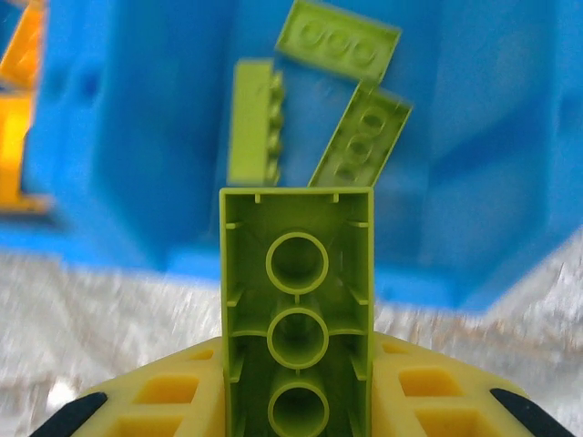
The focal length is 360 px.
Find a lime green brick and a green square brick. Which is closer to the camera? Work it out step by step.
Lime green brick: pixel (258, 88), depth ≈ 18.3 cm
Green square brick: pixel (296, 245), depth ≈ 8.3 cm
Compare the depths: 8.3 < 18.3
Closer to the camera: green square brick
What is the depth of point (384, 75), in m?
0.21
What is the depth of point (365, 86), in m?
0.19
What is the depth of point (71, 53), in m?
0.11
